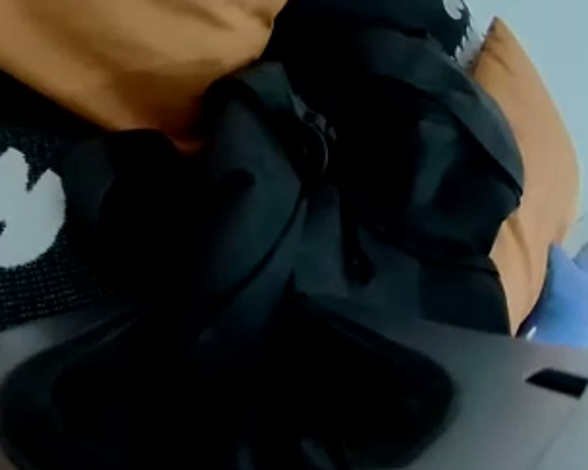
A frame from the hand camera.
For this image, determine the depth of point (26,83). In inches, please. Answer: 2.9 in.
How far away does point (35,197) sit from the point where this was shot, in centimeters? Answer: 7.4 cm.
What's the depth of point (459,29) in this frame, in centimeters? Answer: 30.8 cm.
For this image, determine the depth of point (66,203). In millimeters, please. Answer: 83 mm.
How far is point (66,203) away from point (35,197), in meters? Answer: 0.011 m.
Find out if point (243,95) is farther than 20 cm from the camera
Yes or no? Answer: No.
